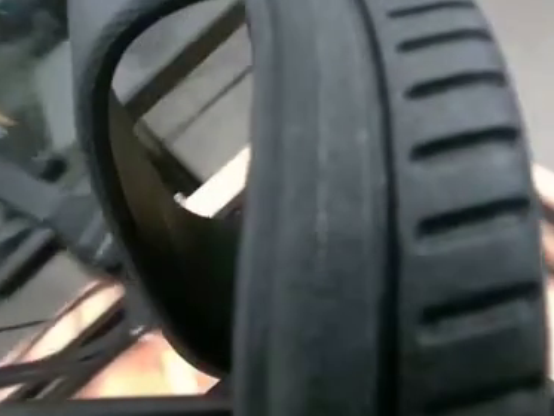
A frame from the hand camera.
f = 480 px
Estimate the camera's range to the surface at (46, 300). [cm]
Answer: 91.9
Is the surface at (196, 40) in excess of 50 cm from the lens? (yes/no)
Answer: Yes.
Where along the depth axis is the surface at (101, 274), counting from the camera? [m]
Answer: 0.578
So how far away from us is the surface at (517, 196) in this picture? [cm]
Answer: 5.4
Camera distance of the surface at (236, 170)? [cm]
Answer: 75.9
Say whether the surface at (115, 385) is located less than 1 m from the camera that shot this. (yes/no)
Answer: Yes.
